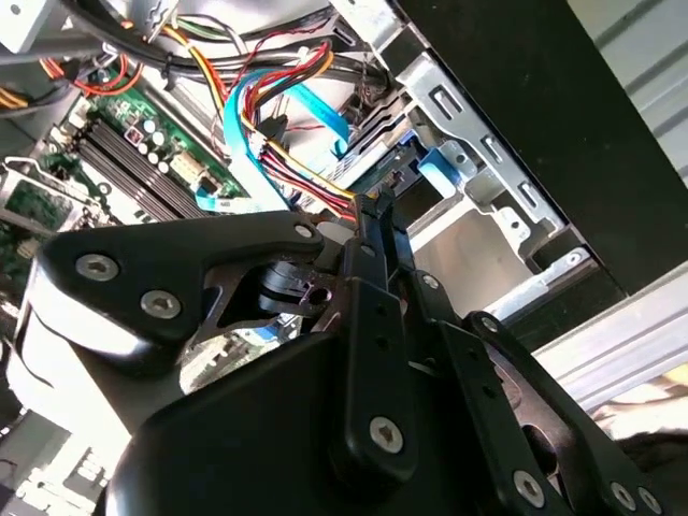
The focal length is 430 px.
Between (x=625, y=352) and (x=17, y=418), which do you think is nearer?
(x=17, y=418)

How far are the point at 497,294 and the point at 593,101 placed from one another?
0.280ft

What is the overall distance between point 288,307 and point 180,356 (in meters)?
0.042

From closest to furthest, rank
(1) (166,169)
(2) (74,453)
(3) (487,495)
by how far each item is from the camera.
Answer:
(3) (487,495), (1) (166,169), (2) (74,453)

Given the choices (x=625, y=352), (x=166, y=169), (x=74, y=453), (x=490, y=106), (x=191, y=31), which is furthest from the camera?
(x=625, y=352)

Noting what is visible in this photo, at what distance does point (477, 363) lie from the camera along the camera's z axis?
0.093 meters

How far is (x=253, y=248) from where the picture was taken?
0.098 metres

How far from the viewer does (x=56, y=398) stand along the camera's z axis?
7.4 centimetres

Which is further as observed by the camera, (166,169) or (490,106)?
(166,169)

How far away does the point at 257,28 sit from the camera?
283 millimetres

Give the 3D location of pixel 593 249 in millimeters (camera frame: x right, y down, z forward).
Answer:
(92, -2, 155)

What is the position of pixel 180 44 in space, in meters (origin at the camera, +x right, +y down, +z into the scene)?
(-0.096, -0.124, 0.248)

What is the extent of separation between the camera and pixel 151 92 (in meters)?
0.300

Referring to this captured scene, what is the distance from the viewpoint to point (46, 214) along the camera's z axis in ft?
1.133

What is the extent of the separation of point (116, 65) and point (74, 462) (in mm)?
318

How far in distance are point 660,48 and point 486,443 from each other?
32.5 centimetres

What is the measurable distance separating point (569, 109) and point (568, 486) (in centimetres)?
10.8

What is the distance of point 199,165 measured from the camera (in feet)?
1.033

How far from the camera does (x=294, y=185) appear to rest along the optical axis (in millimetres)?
163

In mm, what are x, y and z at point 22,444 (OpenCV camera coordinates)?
(-246, 145, 323)

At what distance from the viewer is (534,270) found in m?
0.166

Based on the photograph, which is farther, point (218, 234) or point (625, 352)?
point (625, 352)

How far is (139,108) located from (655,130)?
37.0cm
